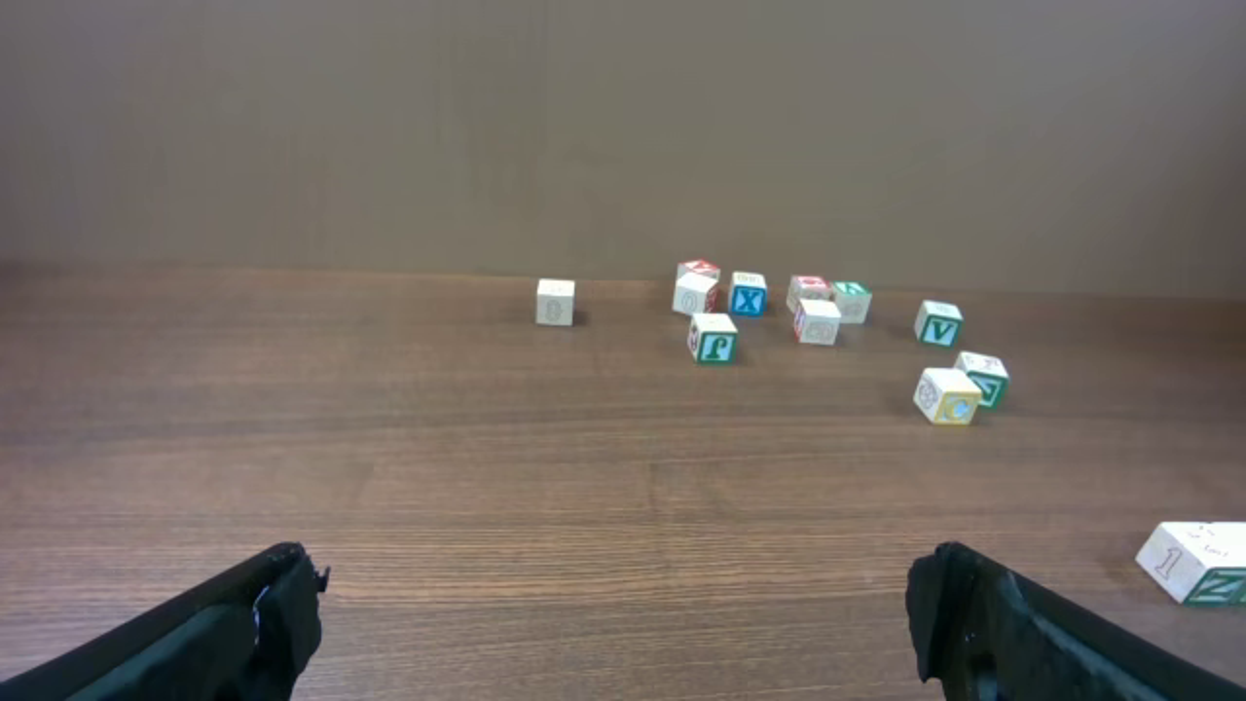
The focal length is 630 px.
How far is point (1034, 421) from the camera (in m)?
0.47
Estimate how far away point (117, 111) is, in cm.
51.5
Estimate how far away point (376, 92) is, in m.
0.53
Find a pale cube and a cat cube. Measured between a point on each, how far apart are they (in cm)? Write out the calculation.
Pale cube: pixel (555, 291), depth ~ 52.6 cm
Cat cube: pixel (711, 332), depth ~ 49.1 cm
Difference across the image ~ 12.9 cm
Depth difference = 52.6 - 49.1 = 3.5 cm
Distance = sqrt(difference across the image**2 + depth difference**2) = sqrt(12.9**2 + 3.5**2) = 13.4 cm
